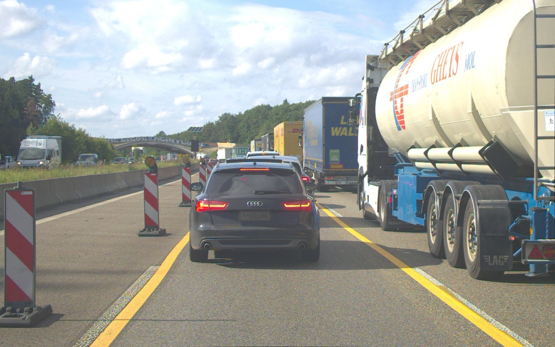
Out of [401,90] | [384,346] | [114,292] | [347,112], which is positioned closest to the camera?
[384,346]

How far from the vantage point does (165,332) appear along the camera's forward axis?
854cm

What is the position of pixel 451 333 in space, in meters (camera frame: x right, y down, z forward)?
(1.53, 1.42, 8.64)

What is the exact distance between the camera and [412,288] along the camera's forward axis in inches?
455

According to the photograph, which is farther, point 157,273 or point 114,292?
point 157,273

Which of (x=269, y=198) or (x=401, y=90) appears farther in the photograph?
(x=401, y=90)

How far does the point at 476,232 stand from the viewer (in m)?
12.3

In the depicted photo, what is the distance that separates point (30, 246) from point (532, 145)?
5411mm

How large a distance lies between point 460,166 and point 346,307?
17.0ft

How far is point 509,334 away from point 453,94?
5.51 metres

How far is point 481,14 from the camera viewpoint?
13673 mm

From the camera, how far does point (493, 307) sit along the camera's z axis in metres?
10.2

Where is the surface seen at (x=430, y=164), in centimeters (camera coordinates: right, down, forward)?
(259, -9, 1655)

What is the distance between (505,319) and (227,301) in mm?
2848

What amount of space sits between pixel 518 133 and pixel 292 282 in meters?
3.27

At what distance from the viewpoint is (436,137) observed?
636 inches

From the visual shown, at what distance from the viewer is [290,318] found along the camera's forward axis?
30.7 feet

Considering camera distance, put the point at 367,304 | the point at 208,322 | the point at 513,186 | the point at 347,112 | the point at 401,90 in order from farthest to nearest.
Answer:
1. the point at 347,112
2. the point at 401,90
3. the point at 513,186
4. the point at 367,304
5. the point at 208,322

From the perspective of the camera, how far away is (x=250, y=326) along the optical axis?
8879 millimetres

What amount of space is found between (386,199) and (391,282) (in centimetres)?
917

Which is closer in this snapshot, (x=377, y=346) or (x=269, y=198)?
(x=377, y=346)

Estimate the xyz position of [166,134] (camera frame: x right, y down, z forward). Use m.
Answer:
(-2.11, -0.68, 19.05)

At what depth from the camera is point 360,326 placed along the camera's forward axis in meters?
8.93
